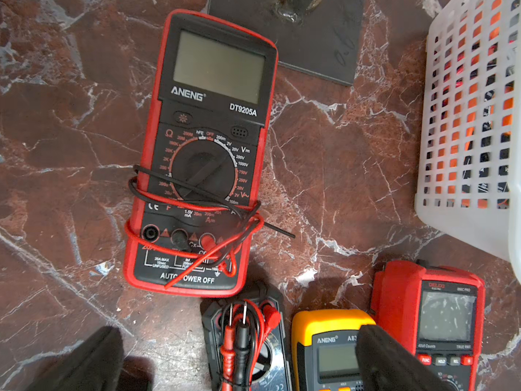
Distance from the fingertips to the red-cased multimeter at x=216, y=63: 16.2cm.
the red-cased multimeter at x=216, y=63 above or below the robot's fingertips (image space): Above.
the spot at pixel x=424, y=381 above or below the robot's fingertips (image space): Below.
